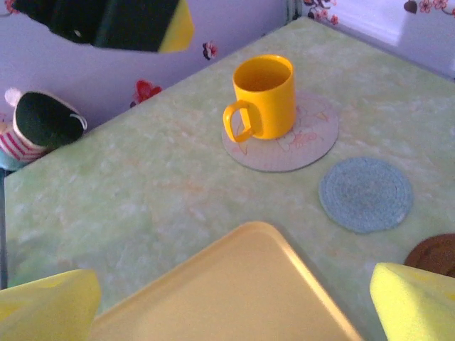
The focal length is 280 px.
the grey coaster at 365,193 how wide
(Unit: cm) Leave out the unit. 10.6
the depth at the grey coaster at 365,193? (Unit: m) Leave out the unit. 0.338
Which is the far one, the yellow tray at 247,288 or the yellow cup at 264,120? yellow cup
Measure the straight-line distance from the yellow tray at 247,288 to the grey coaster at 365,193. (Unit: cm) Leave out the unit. 18.3
